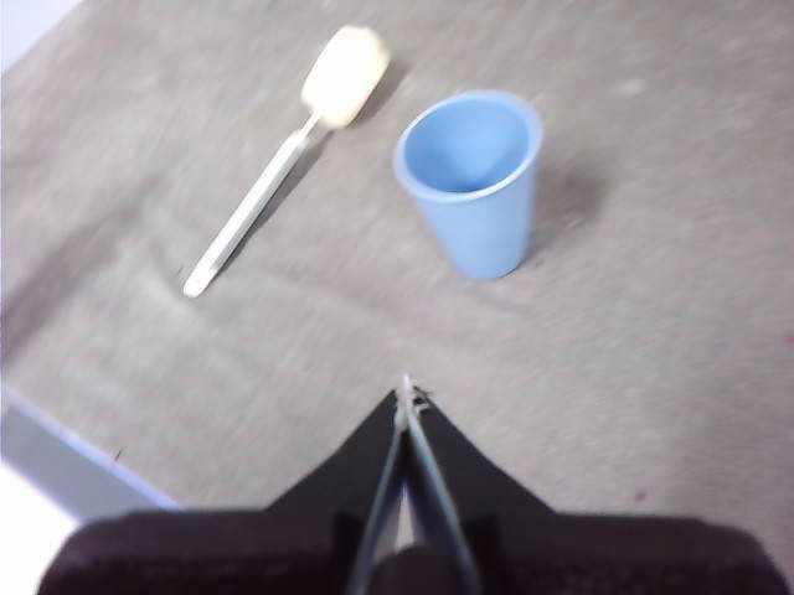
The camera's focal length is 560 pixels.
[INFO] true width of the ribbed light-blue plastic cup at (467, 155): 3 inches
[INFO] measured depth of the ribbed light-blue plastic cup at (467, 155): 14 inches
